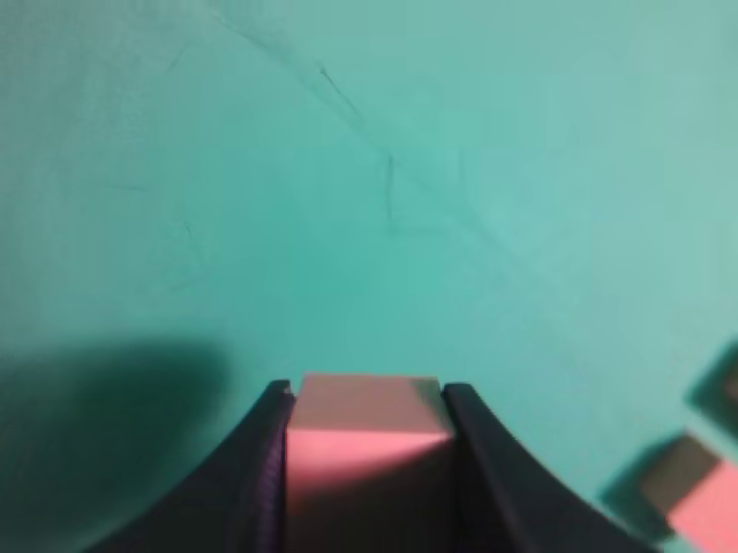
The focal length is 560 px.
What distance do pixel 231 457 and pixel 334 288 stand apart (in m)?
0.159

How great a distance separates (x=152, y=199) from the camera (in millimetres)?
251

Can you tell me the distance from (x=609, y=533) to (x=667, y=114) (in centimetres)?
21.5

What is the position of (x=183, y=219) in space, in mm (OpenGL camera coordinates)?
(-83, 16, -250)

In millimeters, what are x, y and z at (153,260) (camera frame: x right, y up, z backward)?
(-97, -2, -252)

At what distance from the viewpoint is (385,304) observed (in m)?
0.244

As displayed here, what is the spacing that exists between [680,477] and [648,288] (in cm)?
7.4

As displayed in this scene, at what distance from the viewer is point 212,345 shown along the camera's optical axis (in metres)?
0.250

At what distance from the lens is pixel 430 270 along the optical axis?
247 mm

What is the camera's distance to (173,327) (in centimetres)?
25.1

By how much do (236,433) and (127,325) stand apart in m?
0.180

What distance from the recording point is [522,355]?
0.806 ft

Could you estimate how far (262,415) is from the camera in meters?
0.099

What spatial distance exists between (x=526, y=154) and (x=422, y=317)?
0.275 ft

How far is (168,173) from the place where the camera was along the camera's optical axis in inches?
9.83

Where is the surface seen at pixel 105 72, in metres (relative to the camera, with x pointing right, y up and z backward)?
(-0.119, 0.082, -0.254)

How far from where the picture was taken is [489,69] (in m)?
0.246

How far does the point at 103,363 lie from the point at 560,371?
203 mm
